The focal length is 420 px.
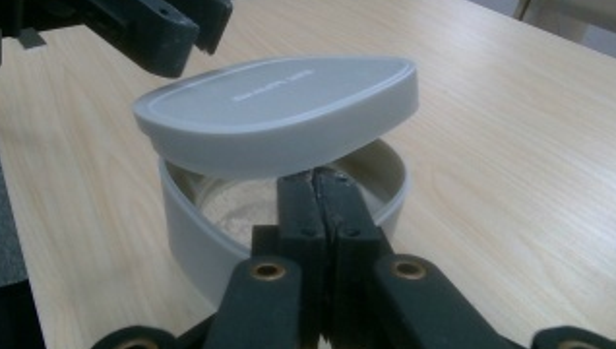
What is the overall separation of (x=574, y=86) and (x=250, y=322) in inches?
18.54

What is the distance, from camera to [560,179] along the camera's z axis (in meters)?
0.318

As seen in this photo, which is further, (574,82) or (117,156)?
(574,82)

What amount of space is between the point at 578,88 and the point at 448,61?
4.84 inches

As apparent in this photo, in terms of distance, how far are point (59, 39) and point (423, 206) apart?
0.388 metres

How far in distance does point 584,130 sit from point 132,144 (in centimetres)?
36.6

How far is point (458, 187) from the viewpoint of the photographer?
0.300m

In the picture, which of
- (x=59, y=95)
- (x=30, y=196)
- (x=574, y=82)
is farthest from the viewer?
(x=574, y=82)

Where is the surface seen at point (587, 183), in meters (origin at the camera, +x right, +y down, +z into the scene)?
(0.199, 0.006, 0.317)

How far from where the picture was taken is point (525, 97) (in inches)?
15.89

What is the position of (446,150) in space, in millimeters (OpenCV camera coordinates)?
(105, -18, 331)

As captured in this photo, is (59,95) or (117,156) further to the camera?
(59,95)

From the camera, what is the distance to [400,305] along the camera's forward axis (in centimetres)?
6.2

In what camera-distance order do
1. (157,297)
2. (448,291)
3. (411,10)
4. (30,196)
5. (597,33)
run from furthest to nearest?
1. (597,33)
2. (411,10)
3. (30,196)
4. (157,297)
5. (448,291)

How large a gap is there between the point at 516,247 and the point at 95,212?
255 mm

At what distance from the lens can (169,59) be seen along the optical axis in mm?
142

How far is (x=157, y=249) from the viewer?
0.233 meters

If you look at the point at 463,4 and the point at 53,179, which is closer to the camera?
the point at 53,179

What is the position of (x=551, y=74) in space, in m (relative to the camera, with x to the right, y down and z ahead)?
(0.245, -0.101, 0.445)

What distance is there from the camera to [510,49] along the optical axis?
484mm

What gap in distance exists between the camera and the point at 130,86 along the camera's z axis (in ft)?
1.170

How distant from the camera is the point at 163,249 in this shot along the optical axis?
0.766ft

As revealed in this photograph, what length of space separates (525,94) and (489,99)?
0.043m
